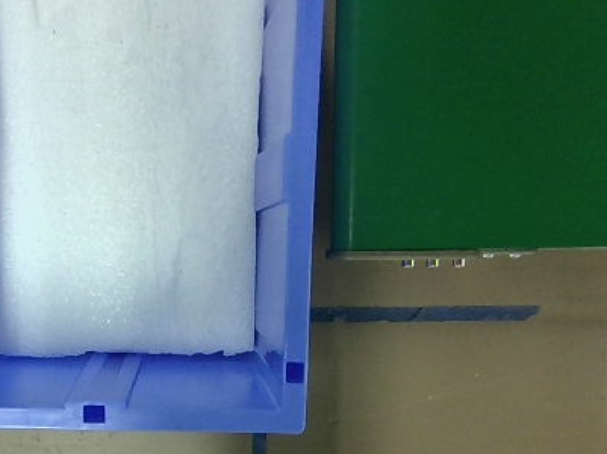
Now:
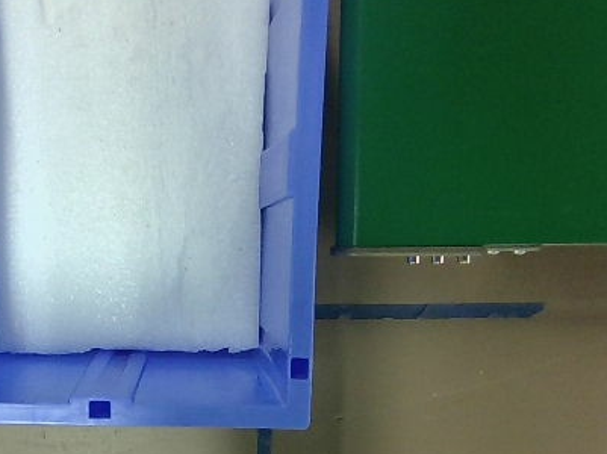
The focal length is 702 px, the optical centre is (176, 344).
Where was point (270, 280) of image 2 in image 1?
[265, 283]
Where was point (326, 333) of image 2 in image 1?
[321, 336]
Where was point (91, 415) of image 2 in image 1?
[86, 419]
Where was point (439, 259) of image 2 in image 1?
[434, 262]
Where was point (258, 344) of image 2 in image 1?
[253, 347]
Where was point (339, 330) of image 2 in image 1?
[335, 333]
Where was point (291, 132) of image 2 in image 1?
[286, 135]
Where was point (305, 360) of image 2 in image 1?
[300, 365]
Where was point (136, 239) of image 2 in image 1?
[131, 242]
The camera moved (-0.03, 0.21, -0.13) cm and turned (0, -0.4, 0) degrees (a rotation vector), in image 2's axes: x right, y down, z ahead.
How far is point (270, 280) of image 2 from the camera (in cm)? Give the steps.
Match in image 1: (265, 283)
Lens distortion: small
Without the rotation = (265, 283) rotated by (0, 0.4, 0) degrees = (270, 283)
Shift in y = 283 - 280 = 3 px, too small to triangulate
Estimated depth ~ 40.1 cm
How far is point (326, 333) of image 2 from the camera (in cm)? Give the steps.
Match in image 1: (321, 336)
Lens distortion: small
Without the rotation = (321, 336) rotated by (0, 0.4, 0) degrees = (326, 336)
Shift in y = 336 - 333 = 3 px, too small to triangulate
Estimated depth ~ 46.8 cm
